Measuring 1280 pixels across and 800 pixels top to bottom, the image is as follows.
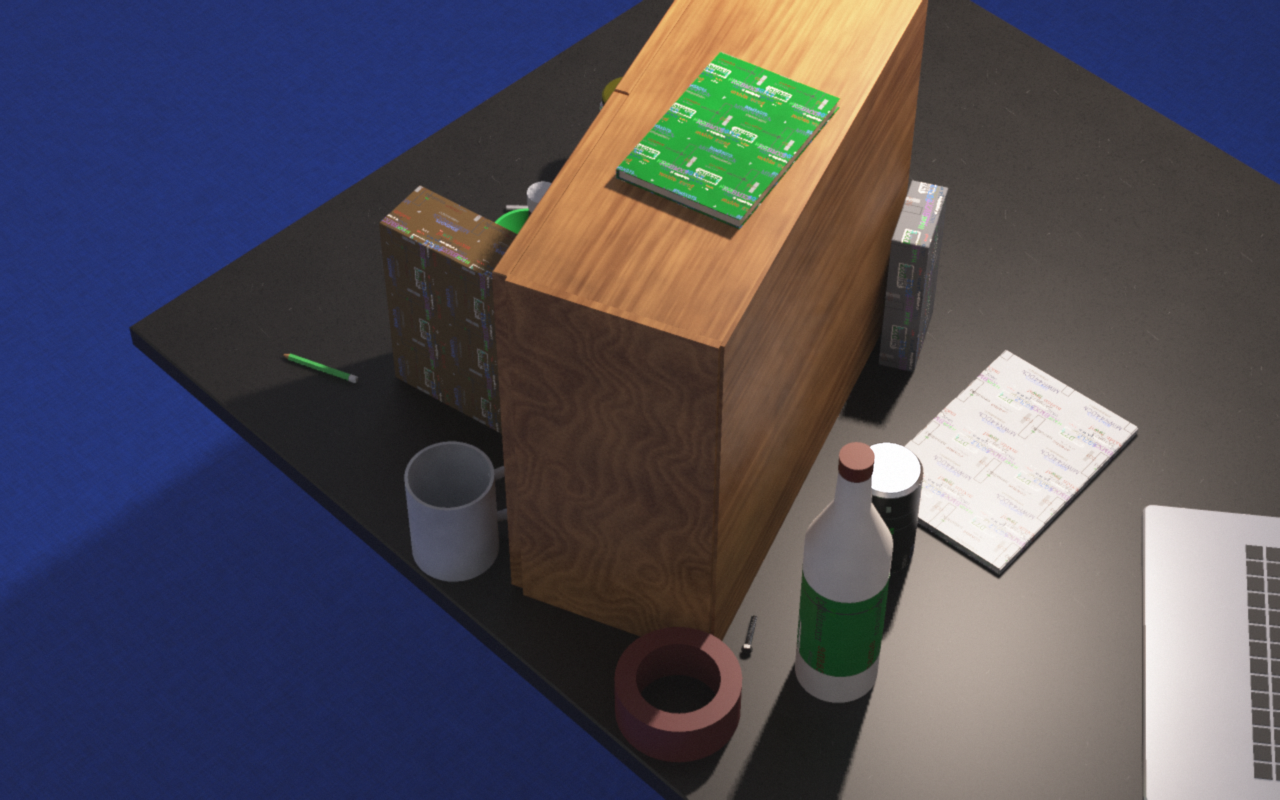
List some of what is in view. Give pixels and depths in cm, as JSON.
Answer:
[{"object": "pencil", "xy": [321, 367], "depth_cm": 255.0}, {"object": "book", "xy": [1010, 459], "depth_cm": 246.5}]

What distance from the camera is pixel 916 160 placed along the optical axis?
9.063 feet

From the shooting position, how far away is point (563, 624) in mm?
2343

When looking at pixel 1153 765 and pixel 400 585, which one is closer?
pixel 1153 765

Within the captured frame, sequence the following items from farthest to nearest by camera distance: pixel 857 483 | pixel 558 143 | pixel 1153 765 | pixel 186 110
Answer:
pixel 186 110, pixel 558 143, pixel 1153 765, pixel 857 483

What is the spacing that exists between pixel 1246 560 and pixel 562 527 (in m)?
0.653

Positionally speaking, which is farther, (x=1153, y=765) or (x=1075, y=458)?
(x=1075, y=458)

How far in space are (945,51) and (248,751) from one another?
1.314m

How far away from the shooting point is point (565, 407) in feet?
7.010

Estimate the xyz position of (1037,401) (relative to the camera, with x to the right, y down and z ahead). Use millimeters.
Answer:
(397, 2, 2515)

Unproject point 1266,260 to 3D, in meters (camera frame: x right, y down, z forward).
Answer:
(0.662, -0.147, 2.659)

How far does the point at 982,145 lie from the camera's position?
9.116ft

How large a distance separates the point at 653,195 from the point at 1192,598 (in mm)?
659

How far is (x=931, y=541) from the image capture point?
2.408 metres

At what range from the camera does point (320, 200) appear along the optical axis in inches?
159.46

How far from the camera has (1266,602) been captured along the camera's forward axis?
2345 millimetres

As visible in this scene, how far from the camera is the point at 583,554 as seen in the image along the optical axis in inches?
89.72

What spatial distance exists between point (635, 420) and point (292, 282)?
0.656 m
